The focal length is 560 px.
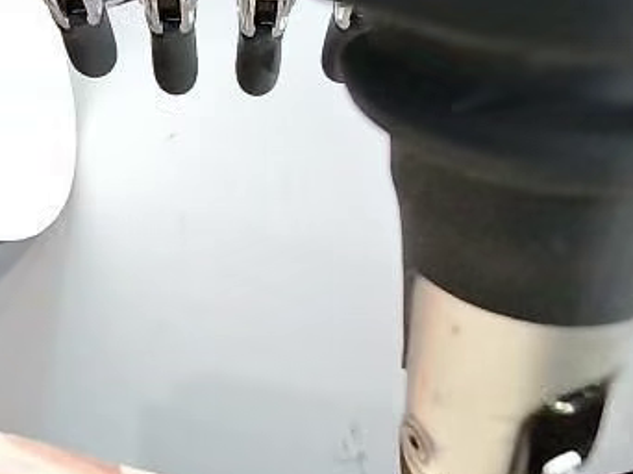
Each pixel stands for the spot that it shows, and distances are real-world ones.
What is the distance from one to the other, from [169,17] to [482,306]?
0.14m

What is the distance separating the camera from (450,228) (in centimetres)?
7.8

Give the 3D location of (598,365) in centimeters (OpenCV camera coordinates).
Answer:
(4.0, 1.8, 8.9)

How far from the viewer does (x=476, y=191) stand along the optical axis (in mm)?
72

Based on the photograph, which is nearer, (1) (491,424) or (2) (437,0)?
(2) (437,0)

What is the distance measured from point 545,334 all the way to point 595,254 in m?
0.01

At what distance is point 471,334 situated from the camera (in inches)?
3.48

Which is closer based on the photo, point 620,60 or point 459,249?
point 620,60

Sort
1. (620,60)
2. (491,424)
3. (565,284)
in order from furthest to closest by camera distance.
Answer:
1. (491,424)
2. (565,284)
3. (620,60)

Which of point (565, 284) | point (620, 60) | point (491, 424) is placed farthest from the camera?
point (491, 424)

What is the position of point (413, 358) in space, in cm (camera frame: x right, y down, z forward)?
(1.6, 2.1, 10.2)

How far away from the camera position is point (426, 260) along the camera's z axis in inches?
3.31

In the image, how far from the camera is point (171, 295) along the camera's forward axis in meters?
0.76

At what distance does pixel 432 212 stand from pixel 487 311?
1.7 centimetres

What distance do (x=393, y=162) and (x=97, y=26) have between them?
12.0 centimetres

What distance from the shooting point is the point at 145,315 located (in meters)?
0.76

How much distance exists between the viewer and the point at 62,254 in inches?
31.25

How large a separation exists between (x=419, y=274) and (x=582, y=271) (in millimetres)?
21

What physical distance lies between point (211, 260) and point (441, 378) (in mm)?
696

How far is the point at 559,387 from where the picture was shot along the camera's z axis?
0.302ft

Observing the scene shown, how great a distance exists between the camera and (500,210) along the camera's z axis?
0.236 ft

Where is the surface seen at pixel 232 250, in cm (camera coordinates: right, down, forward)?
(-11.9, 1.9, 77.4)
